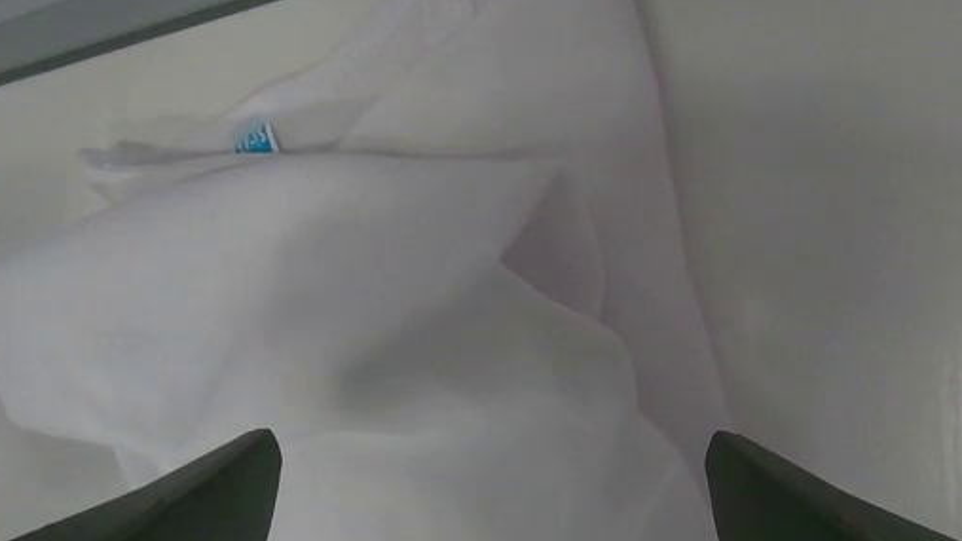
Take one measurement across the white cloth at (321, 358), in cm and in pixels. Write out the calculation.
Actual size ≈ 22.1 cm
Opposite edges: (17, 423), (688, 281)
Size in the image = √((688 - 17)² + (423 - 281)²) = 686 px
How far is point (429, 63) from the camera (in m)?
0.22
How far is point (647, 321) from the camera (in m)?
0.22
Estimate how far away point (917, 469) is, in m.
0.20
